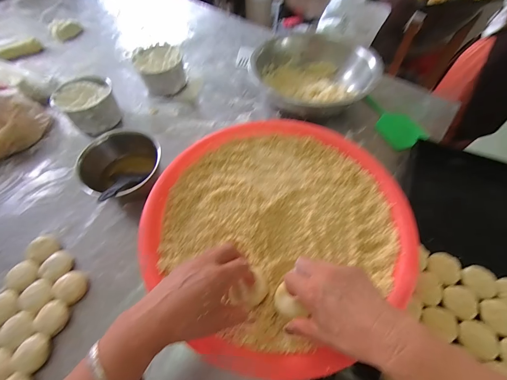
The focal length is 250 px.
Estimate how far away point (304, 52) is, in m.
0.66
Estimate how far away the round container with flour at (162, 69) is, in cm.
77.6
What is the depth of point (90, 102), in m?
0.64
